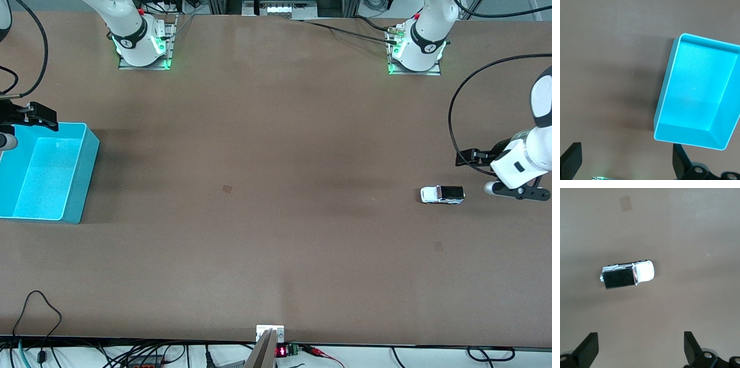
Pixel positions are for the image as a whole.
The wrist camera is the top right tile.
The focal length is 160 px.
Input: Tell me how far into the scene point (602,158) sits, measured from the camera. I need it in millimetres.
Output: 610
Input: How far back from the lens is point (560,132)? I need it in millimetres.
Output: 561
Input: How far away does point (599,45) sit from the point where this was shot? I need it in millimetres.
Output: 482
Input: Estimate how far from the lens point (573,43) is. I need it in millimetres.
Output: 473
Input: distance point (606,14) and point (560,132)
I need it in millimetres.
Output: 454
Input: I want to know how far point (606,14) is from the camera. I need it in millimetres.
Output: 458
